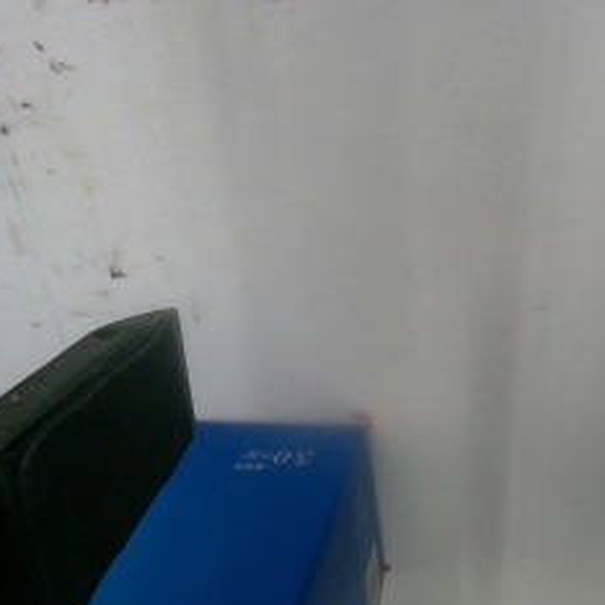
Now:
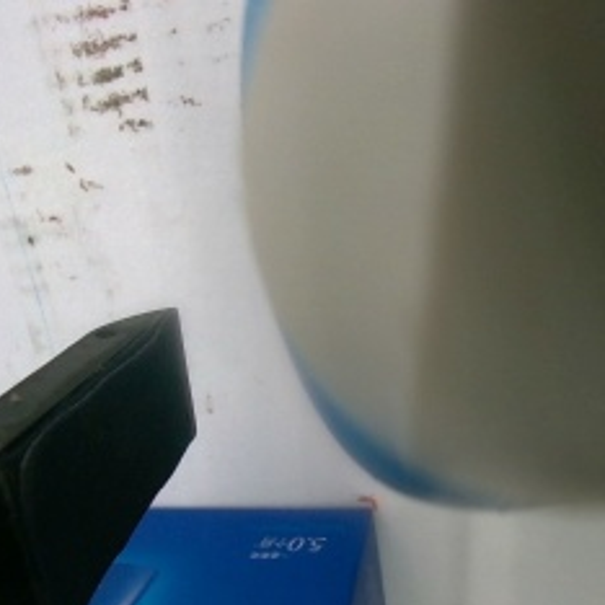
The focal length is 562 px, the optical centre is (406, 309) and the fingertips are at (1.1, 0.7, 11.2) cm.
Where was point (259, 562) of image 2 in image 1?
[242, 474]
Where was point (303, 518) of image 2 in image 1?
[292, 433]
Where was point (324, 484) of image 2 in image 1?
[315, 399]
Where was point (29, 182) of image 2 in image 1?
out of view
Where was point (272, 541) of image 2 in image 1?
[257, 454]
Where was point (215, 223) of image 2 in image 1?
[195, 109]
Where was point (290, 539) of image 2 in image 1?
[277, 451]
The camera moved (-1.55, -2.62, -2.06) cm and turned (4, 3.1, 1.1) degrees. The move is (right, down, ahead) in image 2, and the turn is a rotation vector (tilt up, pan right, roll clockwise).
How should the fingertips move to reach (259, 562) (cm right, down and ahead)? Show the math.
In image 1: (242, 474)
Lens distortion: small
Corrected for the turn = (242, 474) rotated by (-4, -3.1, -1.1) degrees = (208, 525)
Parallax in x = 208 - 259 = -51 px
Pixels from centre = 208 - 406 = -198 px
Depth = (focal length * move right - pixels from centre * move ahead) / parallax = (562 * (-1.55) - (-198) * (-2.06)) / (-51) = (-871.1 - 407.88) / (-51) = -1278.98 / (-51) = 25.1 cm
Right of the camera = (x - centre x) * depth / focal length = (259 - 406) * 25.1 / 562 = -6.6 cm
Down from the camera = (y - centre y) * depth / focal length = (562 - 309) * 25.1 / 562 = 11.3 cm
Offset = (right, down, depth) - fingertips = (-6.6, 11.3, 25.1) - (1.1, 0.7, 11.2) = (-7.7, 10.6, 13.9) cm
Would closing now pinch that exact spot? no
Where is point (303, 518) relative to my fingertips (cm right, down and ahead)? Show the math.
In image 1: (292, 433)
Lens distortion: small
Corrected for the turn = (292, 433) rotated by (-4, -3.1, -1.1) degrees = (260, 479)
Parallax in x = 260 - 303 = -43 px
Pixels from centre = 260 - 406 = -146 px
Depth = (focal length * move right - pixels from centre * move ahead) / parallax = (562 * (-1.55) - (-146) * (-2.06)) / (-43) = (-871.1 - 300.76) / (-43) = -1171.86 / (-43) = 27.3 cm
Right of the camera = (x - centre x) * depth / focal length = (303 - 406) * 27.3 / 562 = -5.0 cm
Down from the camera = (y - centre y) * depth / focal length = (518 - 309) * 27.3 / 562 = 10.2 cm
Offset = (right, down, depth) - fingertips = (-5.0, 10.2, 27.3) - (1.1, 0.7, 11.2) = (-6.1, 9.5, 16.1) cm
Would closing now pinch that exact spot? no
